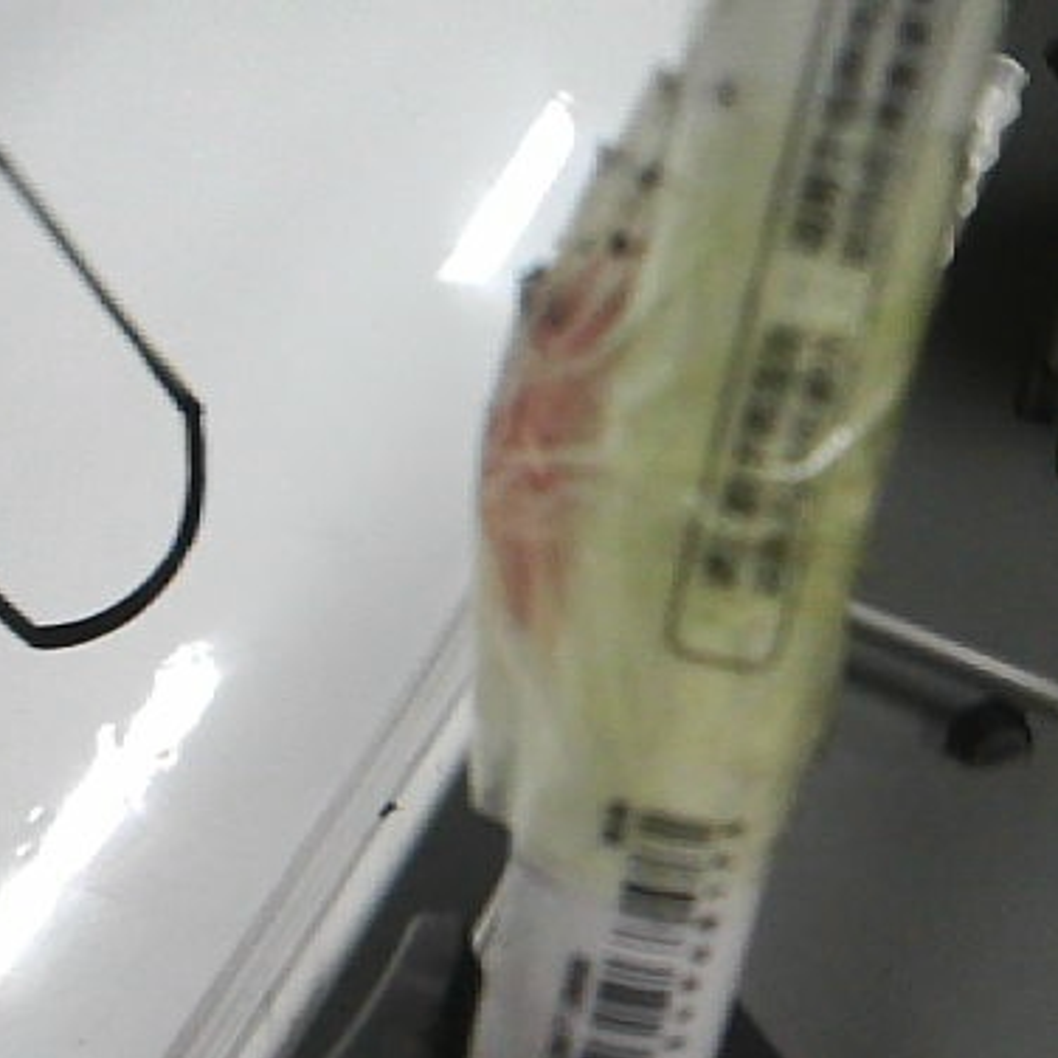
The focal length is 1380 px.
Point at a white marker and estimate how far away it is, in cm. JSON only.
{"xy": [609, 986], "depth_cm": 7.5}
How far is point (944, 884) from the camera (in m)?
1.236
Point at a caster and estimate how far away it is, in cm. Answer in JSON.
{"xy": [980, 738], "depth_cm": 131.3}
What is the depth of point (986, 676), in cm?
133.6
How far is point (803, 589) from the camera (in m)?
0.071
